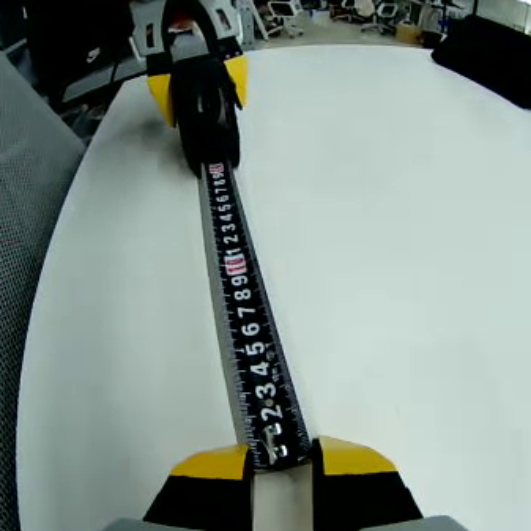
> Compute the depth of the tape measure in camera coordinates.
About 123 millimeters
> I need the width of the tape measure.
About 25 millimeters
